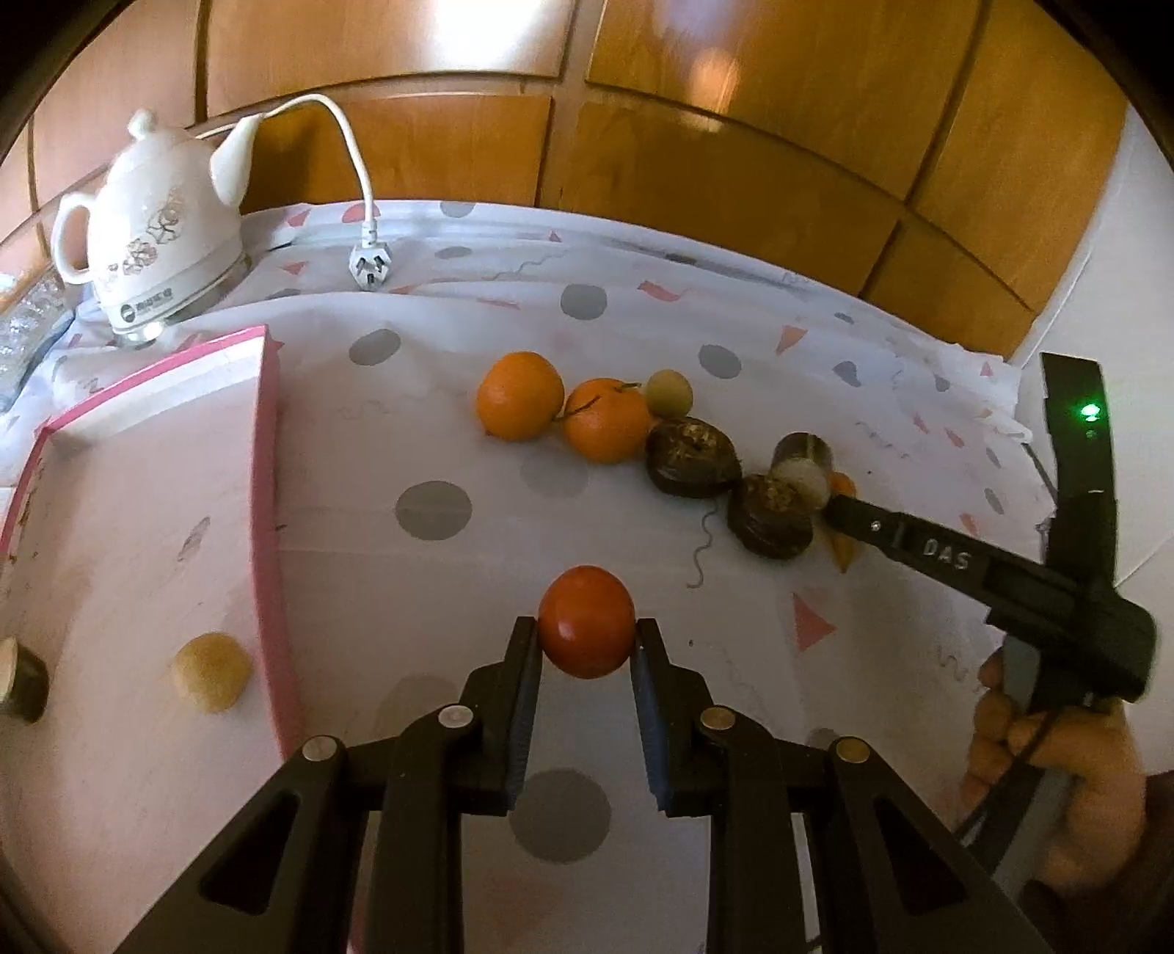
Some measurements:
[request] Compared with the small tan fruit located at (x=668, y=390), is the pink tray located at (x=265, y=514) on the right or the left in the picture?
[reply] left
[request] Is the pink tray located at (x=265, y=514) closer to the camera than the small tan fruit located at (x=668, y=390)? Answer closer if so, farther if not.
[reply] closer
[request] Looking from the red tomato located at (x=587, y=621) in the image, is the small tan fruit located at (x=668, y=390) up or down?
[reply] up
[request] With respect to the tan ball, does the pink tray located at (x=265, y=514) appear down or up in the frame?
[reply] up
[request] Without touching the camera, which way should the tan ball be moved sideways so that it's centred horizontally in the frame?
[reply] right
[request] The red tomato located at (x=587, y=621) is the destination. Which way should the tan ball be pushed: left or right?
[reply] right
[request] Camera-relative depth: does the small tan fruit located at (x=668, y=390) move closer or farther to get to the tan ball?
[reply] closer
